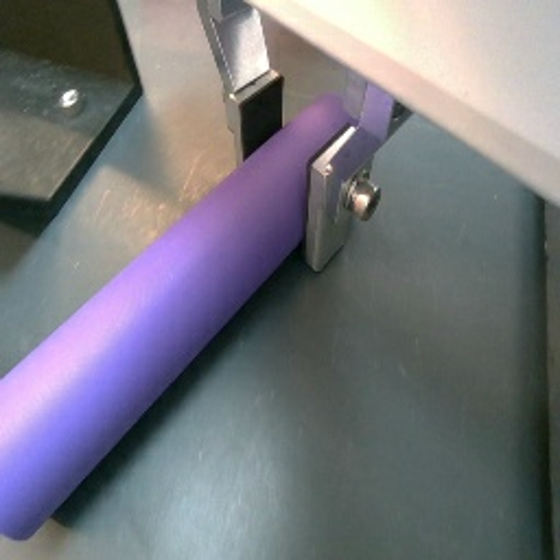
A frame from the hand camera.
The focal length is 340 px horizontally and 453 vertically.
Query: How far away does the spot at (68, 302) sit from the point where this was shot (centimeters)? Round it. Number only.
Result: 14
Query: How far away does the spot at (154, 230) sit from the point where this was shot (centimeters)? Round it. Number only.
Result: 15
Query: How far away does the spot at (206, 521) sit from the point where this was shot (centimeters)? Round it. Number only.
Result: 10
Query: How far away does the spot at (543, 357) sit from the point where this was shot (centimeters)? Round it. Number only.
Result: 12
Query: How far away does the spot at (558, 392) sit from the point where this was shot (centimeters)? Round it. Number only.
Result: 11
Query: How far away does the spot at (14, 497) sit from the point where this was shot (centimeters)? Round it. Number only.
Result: 10
